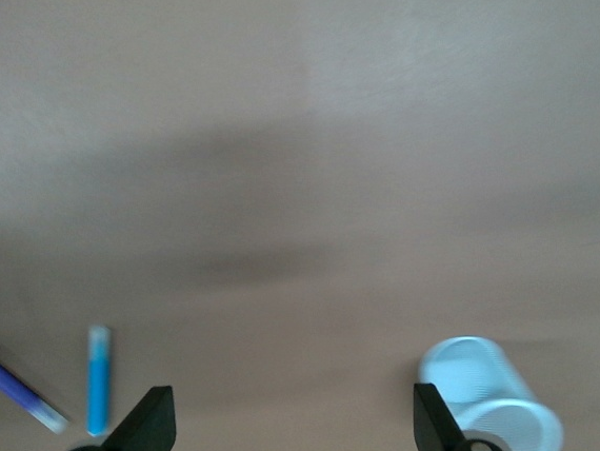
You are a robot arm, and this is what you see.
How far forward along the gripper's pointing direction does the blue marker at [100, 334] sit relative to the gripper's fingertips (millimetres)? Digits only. 242
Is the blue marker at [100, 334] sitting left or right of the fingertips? left
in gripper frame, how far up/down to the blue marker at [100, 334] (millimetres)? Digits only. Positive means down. 60
